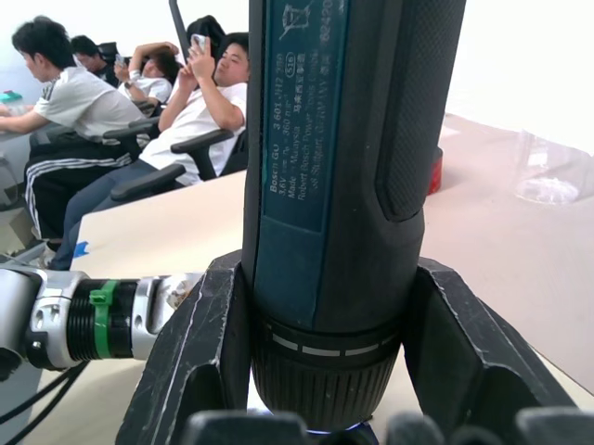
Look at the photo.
**Question:** How far away from the viewer does pixel [426, 308] sit?
A) 14.3 cm B) 3.8 cm C) 7.3 cm D) 27.7 cm
**Answer:** C

**Question:** Give the depth of pixel [458, 336] relative to the camera.
A) 3.4 cm B) 6.2 cm
**Answer:** B

**Question:** checking depth order, pixel [89, 245] or pixel [67, 362] nearer the camera?
A) pixel [89, 245] B) pixel [67, 362]
**Answer:** B

**Question:** How much distance separates the camera from pixel [56, 346]?
A) 36.4 cm B) 16.5 cm C) 24.5 cm D) 11.1 cm
**Answer:** C

